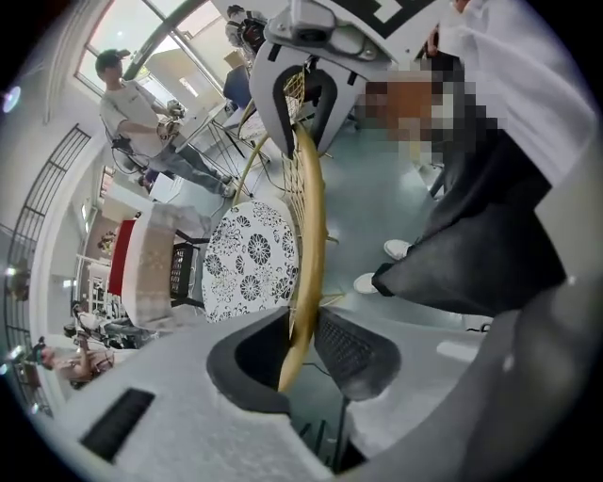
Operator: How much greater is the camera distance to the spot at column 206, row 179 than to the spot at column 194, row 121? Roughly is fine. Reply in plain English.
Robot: The gap is 550 millimeters.
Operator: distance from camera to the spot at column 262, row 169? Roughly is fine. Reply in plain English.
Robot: About 1286 millimeters from the camera.
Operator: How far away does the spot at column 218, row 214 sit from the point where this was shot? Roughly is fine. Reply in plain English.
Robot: Roughly 1345 millimeters.
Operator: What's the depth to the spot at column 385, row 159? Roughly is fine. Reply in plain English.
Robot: I'd say 862 millimeters.
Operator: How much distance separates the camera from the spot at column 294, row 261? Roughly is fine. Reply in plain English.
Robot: Roughly 348 millimeters from the viewpoint.
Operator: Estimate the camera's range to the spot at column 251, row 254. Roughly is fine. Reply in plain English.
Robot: Looks like 449 millimeters.
